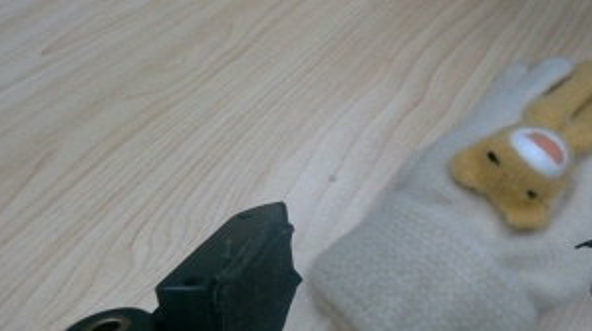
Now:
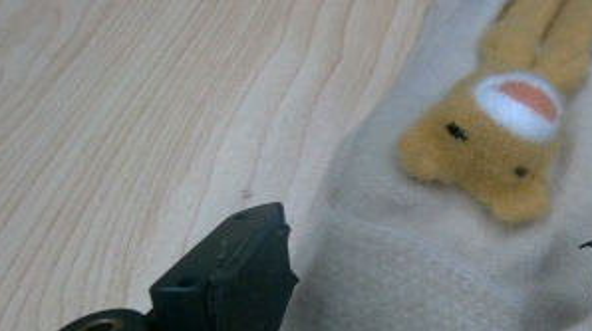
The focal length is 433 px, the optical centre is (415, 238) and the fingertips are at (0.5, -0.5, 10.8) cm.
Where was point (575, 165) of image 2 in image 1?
[573, 202]
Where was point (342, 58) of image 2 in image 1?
[424, 99]
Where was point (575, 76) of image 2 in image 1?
[587, 143]
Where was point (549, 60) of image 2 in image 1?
[571, 128]
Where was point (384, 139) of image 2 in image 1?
[444, 154]
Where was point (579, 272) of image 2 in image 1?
[558, 273]
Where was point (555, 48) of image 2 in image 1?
[579, 122]
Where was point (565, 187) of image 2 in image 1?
[562, 215]
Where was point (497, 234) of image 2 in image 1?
[505, 234]
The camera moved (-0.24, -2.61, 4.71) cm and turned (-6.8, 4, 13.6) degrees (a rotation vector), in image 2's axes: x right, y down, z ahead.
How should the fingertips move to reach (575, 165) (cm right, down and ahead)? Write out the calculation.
In image 1: (573, 202)
Lens distortion: small
Corrected for the turn = (573, 202) rotated by (6.8, -4, -13.6) degrees = (524, 118)
Shift in x = 524 - 575 = -51 px
Pixels from centre = 524 - 415 = 109 px
Depth = (focal length * move right - pixels from centre * move ahead) / shift = (433 * (-0.24) - 109 * 4.71) / (-51) = (-103.92 - 513.39) / (-51) = -617.31 / (-51) = 12.1 cm
Right of the camera = (x - centre x) * depth / focal length = (575 - 415) * 12.1 / 433 = 4.5 cm
Down from the camera = (y - centre y) * depth / focal length = (165 - 238) * 12.1 / 433 = -2.0 cm
Offset = (right, down, depth) - fingertips = (4.5, -2.0, 12.1) - (0.5, -0.5, 10.8) = (4.0, -1.5, 1.3) cm
Would the fingertips close on that exact spot? no
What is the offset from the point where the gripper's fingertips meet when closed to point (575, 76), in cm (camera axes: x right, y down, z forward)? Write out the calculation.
In image 1: (587, 143)
Lens distortion: small
Corrected for the turn = (587, 143) rotated by (6.8, -4, -13.6) degrees = (526, 55)
Shift in x = 526 - 575 = -49 px
Pixels from centre = 526 - 415 = 111 px
Depth = (focal length * move right - pixels from centre * move ahead) / shift = (433 * (-0.24) - 111 * 4.71) / (-49) = (-103.92 - 522.81) / (-49) = -626.73 / (-49) = 12.8 cm
Right of the camera = (x - centre x) * depth / focal length = (575 - 415) * 12.8 / 433 = 4.7 cm
Down from the camera = (y - centre y) * depth / focal length = (76 - 238) * 12.8 / 433 = -4.8 cm
Offset = (right, down, depth) - fingertips = (4.7, -4.8, 12.8) - (0.5, -0.5, 10.8) = (4.2, -4.3, 2.0) cm
Would the fingertips close on that exact spot? no
